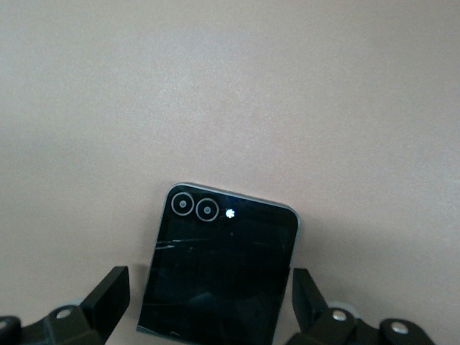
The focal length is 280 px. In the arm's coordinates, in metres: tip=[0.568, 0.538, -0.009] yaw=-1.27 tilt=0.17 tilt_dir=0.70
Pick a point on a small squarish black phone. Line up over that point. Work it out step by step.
Small squarish black phone: at (219, 267)
Where the gripper would land: (213, 274)
Error right in the image ≈ 0.004 m
Error up in the image ≈ 0.007 m
Image right, in the arm's axes = (cos(yaw), sin(yaw)) = (cos(-1.27), sin(-1.27)) = (0.296, -0.955)
Image up, in the arm's axes = (-sin(yaw), cos(yaw)) = (0.955, 0.296)
Move = error right * image right + error up * image up = 0.004 * (0.296, -0.955) + 0.007 * (0.955, 0.296) = (0.008, -0.002) m
Goal = tip + move = (0.568, 0.538) + (0.008, -0.002) = (0.576, 0.536) m
Distance to move = sqrt(0.008^2 + (-0.002)^2) = 0.008 m
Already lined up (within 0.02 m)? 0.008 < 0.02, so yes
